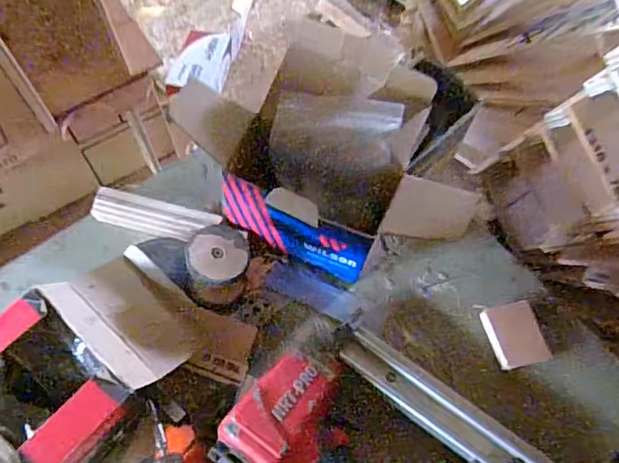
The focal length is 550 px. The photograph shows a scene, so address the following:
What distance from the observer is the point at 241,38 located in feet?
3.082

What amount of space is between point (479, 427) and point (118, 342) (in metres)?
0.290

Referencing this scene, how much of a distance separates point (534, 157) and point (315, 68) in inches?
8.60

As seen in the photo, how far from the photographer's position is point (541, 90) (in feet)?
2.268

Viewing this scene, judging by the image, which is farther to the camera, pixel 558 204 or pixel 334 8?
pixel 334 8

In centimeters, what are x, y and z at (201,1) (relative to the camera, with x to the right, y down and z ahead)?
(-19.7, -40.4, 102.2)

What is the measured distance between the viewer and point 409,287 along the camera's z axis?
0.508 metres

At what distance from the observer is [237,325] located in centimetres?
47.2

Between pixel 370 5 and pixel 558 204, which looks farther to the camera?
pixel 370 5

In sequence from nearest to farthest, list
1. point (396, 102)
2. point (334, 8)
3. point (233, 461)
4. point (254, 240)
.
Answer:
point (233, 461) → point (396, 102) → point (254, 240) → point (334, 8)

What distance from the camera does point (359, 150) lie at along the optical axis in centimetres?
45.2

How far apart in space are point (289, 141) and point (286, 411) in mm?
217

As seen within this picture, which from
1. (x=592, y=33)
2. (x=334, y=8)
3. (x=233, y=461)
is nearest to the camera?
(x=233, y=461)

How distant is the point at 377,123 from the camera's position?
1.484 ft

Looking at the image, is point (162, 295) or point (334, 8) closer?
point (162, 295)

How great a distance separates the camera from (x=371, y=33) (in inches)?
38.34

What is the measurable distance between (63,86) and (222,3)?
0.567m

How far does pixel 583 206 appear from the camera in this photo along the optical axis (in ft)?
1.641

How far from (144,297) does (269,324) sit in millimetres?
111

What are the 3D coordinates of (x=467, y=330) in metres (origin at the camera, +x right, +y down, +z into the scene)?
(0.142, 0.091, 0.500)

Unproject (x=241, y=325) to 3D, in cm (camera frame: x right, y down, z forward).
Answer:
(-6.1, 8.3, 47.4)

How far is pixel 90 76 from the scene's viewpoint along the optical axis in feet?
1.678

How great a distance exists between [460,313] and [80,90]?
0.405 meters
